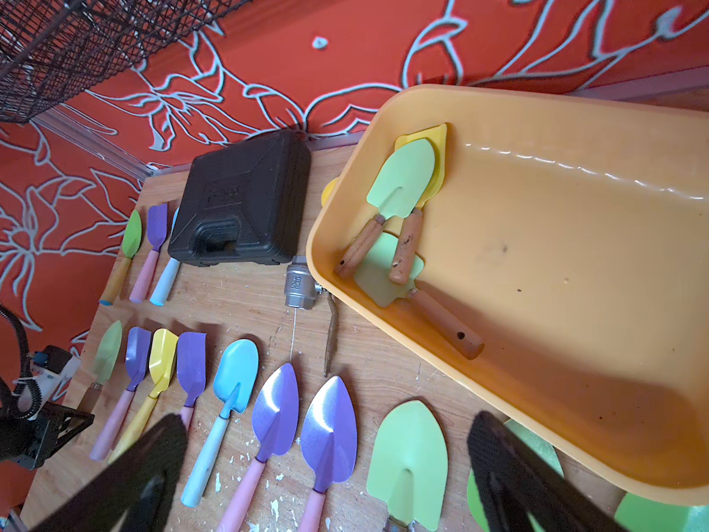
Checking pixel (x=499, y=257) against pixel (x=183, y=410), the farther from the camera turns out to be pixel (x=183, y=410).
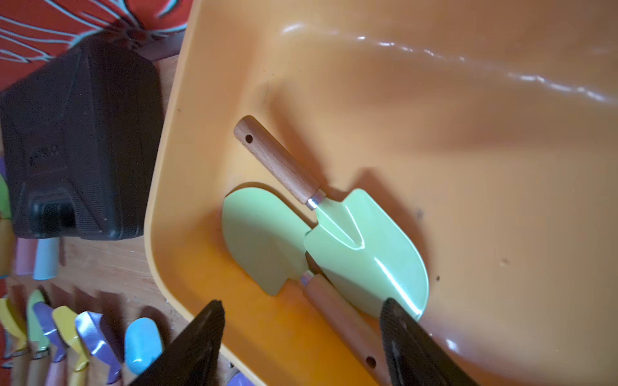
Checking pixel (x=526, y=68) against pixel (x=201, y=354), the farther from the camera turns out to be pixel (x=526, y=68).
